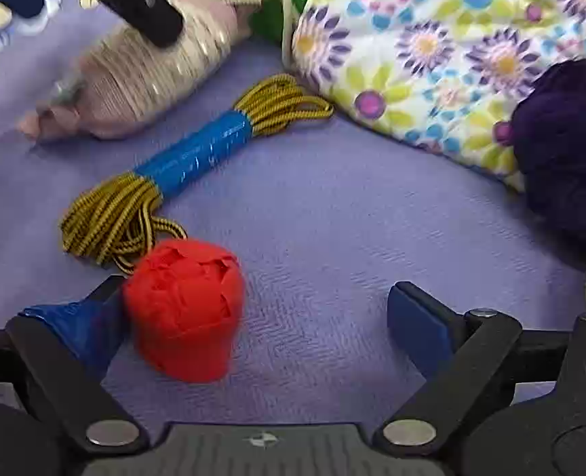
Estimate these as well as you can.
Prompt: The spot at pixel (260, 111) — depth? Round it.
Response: 21 centimeters.

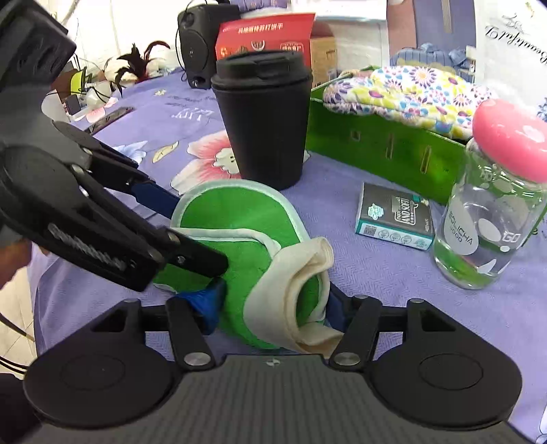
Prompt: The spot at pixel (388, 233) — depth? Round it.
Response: 18 centimeters.

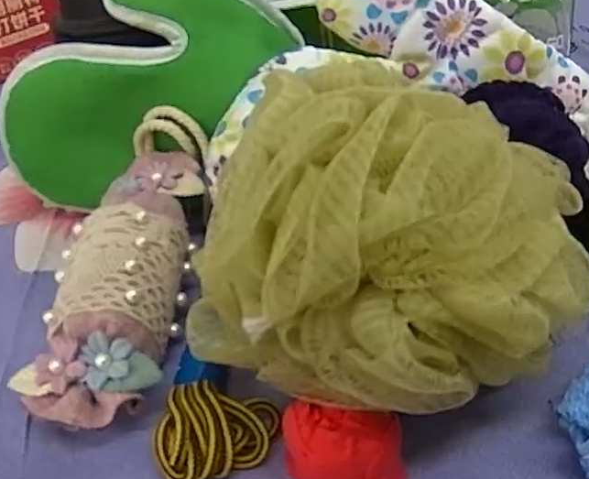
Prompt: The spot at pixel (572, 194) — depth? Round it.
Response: 19 centimeters.

